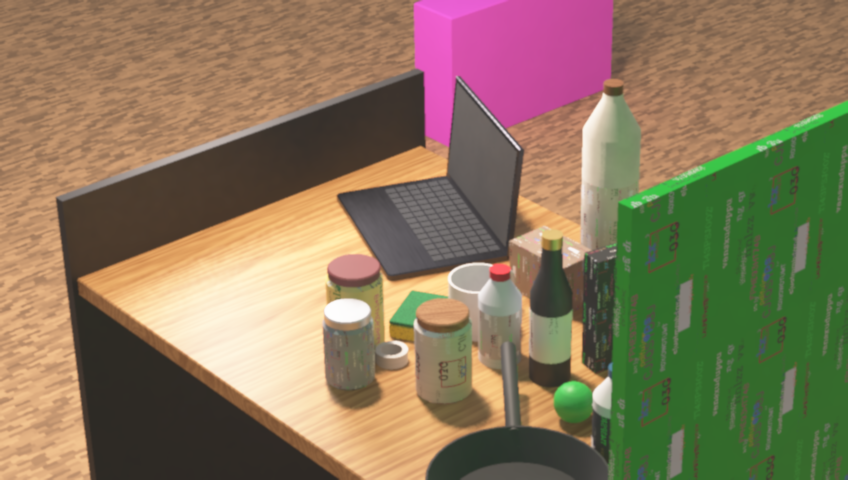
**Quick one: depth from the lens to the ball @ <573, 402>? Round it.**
Roughly 260 cm

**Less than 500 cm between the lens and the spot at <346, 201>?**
Yes

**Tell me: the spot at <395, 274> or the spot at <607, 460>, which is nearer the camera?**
The spot at <607, 460>

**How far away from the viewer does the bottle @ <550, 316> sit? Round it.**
Roughly 266 cm

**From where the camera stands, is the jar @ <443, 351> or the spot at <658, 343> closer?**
The spot at <658, 343>

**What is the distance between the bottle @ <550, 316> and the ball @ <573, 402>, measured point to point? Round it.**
Roughly 13 cm

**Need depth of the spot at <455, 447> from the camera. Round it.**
Roughly 252 cm

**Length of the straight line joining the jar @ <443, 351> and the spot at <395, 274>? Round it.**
Roughly 37 cm

